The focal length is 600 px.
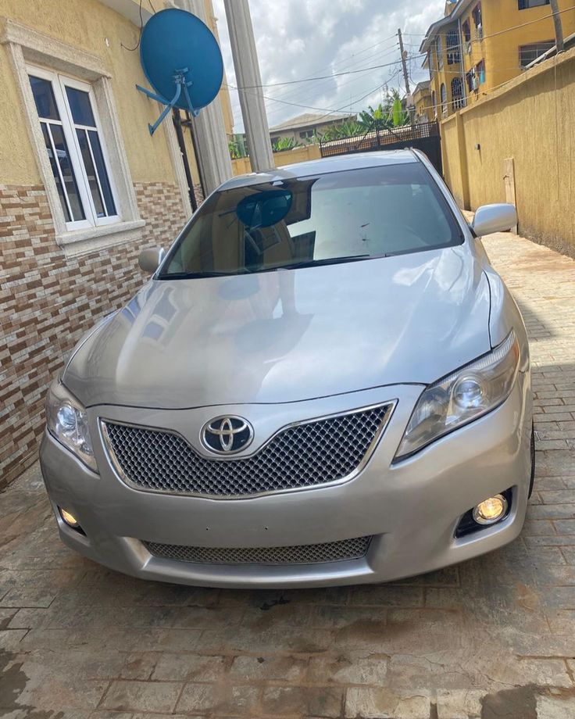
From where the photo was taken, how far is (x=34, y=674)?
2191mm

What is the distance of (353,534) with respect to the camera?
192 cm

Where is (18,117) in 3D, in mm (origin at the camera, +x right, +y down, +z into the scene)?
(-2060, -1851, 4598)

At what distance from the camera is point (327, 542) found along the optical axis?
196 cm

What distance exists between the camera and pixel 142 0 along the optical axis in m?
7.09

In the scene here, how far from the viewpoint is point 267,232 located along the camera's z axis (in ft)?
10.9

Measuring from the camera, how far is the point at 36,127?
4.77 metres

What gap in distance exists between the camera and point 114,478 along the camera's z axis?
210 cm

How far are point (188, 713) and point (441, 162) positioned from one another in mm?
23160

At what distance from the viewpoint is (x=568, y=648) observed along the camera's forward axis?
194 cm

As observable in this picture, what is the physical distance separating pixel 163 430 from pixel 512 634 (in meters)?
1.37

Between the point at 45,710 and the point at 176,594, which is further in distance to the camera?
the point at 176,594

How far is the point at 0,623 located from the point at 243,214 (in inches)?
95.3

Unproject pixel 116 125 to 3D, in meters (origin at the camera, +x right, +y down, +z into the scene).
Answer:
(-1.85, -2.53, 6.50)

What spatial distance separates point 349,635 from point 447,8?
44.1 metres

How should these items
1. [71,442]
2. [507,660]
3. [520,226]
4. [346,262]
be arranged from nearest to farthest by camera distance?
[507,660] → [71,442] → [346,262] → [520,226]

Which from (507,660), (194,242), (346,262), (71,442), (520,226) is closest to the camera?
(507,660)

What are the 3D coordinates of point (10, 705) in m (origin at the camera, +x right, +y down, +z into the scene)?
(-0.95, 1.19, 2.06)

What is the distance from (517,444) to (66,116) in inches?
210

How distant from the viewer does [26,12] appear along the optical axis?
4.87 m

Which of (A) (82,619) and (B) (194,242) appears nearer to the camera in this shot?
(A) (82,619)

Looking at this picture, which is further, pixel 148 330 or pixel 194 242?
pixel 194 242

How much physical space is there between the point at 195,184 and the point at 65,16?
4.83 m
